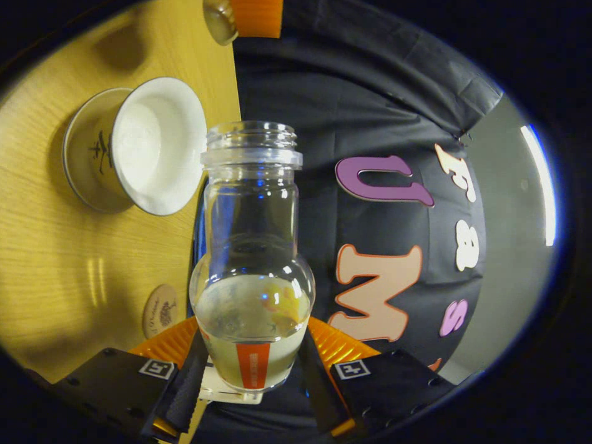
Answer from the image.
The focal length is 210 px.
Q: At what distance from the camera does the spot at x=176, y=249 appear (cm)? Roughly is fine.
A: 25cm
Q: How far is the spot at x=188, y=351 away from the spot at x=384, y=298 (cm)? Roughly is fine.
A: 59cm
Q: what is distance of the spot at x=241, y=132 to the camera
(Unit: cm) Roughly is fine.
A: 6cm
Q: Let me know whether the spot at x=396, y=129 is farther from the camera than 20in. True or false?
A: True
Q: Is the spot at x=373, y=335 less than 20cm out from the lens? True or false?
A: False
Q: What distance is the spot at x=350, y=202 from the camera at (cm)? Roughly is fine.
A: 59cm
